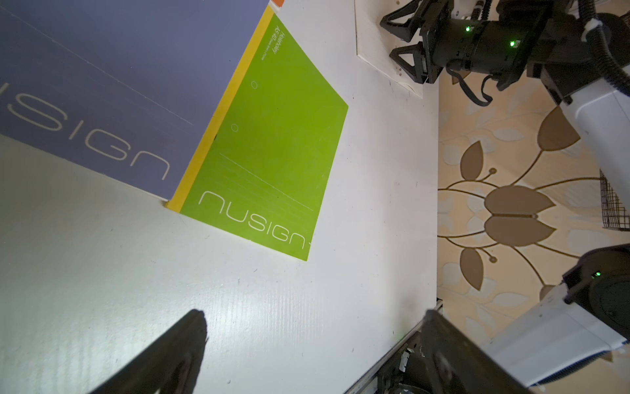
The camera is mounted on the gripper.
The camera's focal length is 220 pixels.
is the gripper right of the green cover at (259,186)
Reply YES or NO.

YES

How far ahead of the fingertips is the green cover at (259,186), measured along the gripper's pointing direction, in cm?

Still 13.7 centimetres.

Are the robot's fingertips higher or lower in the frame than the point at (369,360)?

The robot's fingertips are higher in the frame.

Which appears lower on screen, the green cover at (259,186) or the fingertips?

In the picture, the fingertips appear lower than the green cover at (259,186).

